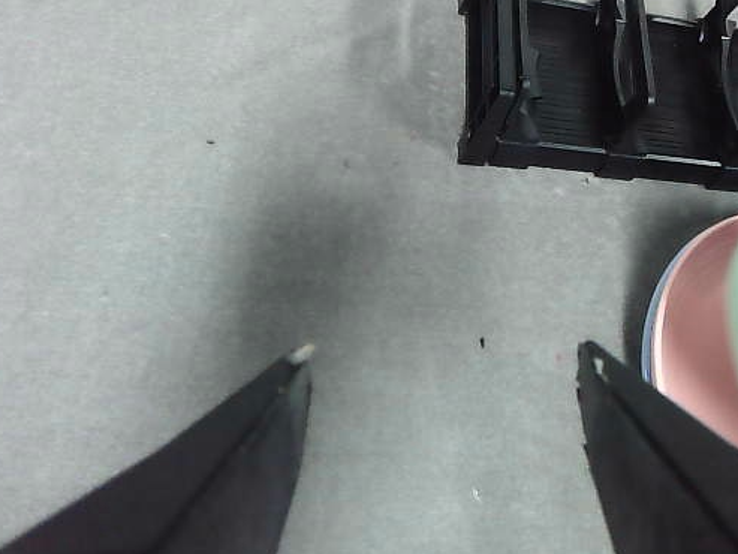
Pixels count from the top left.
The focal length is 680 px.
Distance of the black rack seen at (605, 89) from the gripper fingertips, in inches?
13.0 in
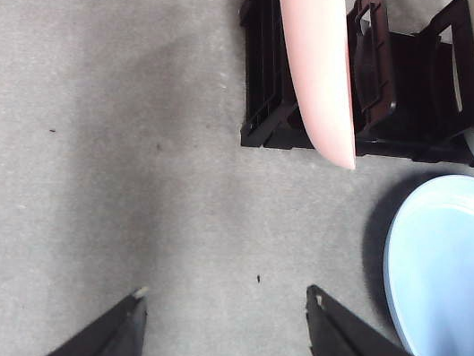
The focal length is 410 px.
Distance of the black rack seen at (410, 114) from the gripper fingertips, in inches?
11.7 in
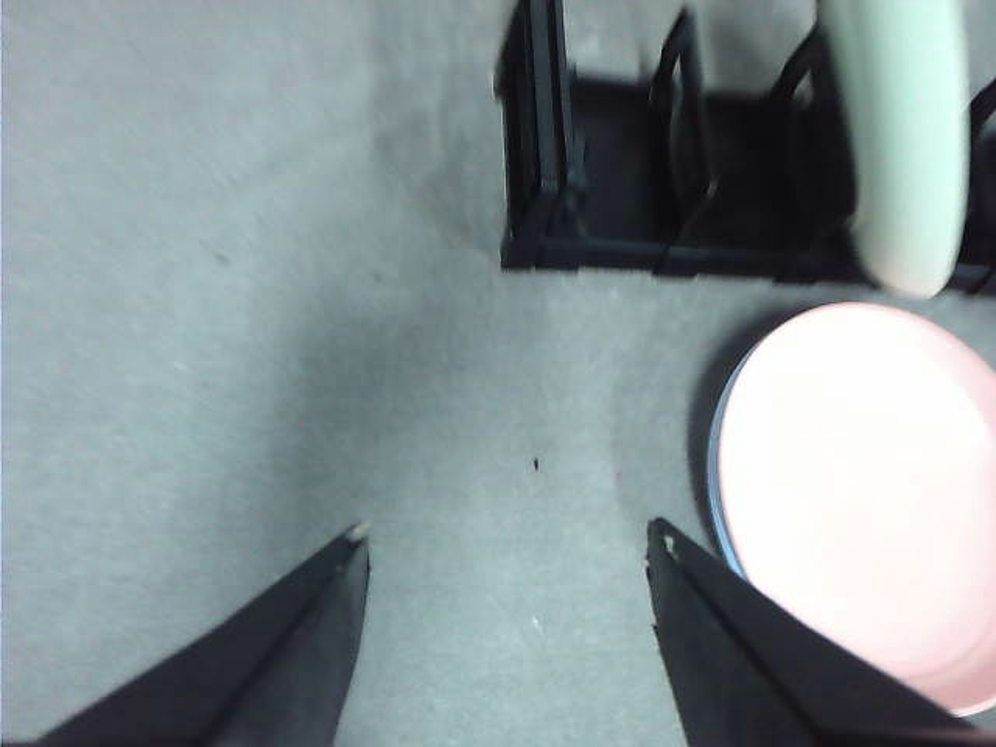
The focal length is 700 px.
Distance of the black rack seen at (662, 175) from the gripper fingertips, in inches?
12.6 in
